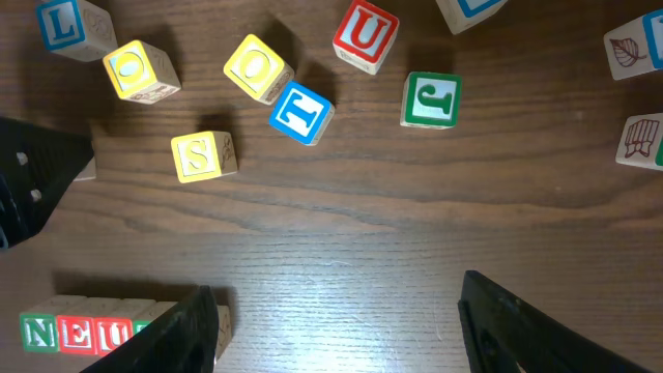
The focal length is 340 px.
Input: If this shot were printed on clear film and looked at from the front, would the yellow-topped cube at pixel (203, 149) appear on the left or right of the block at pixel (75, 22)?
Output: right
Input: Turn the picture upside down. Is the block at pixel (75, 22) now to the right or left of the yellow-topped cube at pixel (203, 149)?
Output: right
